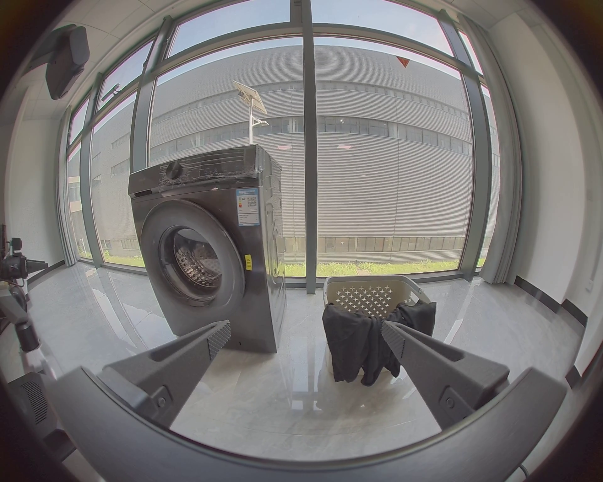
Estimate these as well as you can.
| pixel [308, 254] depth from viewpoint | 41.1 inches. |
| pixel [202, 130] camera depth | 37.8 inches. |
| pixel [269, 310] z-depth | 22.3 inches. |
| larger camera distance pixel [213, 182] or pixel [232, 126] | Pixel [232, 126]. |
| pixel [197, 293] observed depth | 23.2 inches. |
